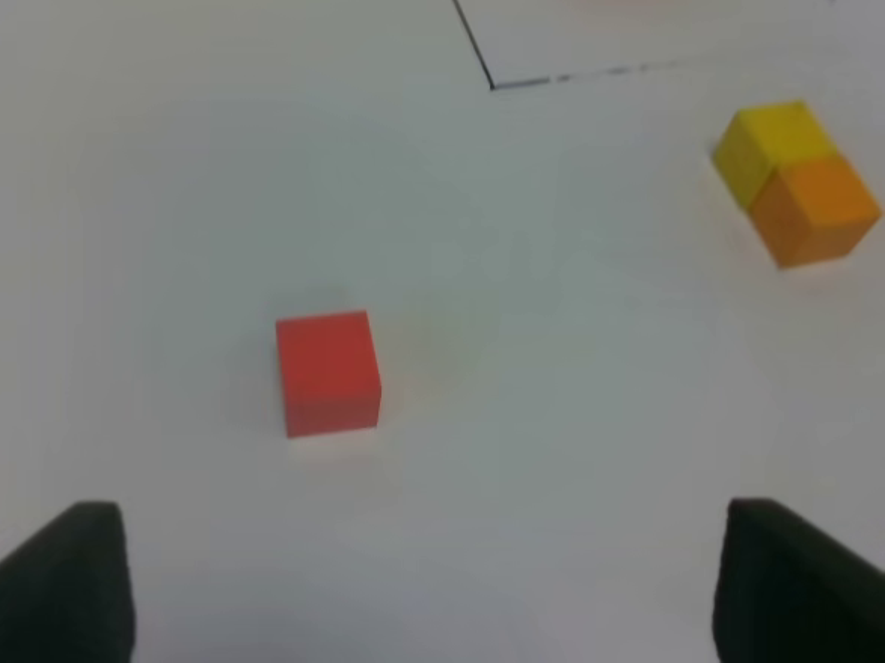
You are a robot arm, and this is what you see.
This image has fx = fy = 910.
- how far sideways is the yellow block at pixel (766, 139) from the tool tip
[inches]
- 7 in to the right
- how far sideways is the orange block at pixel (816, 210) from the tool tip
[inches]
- 8 in to the right
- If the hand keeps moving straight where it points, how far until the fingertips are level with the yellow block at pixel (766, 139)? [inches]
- 14 in
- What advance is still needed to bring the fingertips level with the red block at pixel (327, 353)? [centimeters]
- 24 cm
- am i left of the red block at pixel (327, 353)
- No
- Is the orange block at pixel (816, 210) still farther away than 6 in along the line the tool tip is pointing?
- Yes
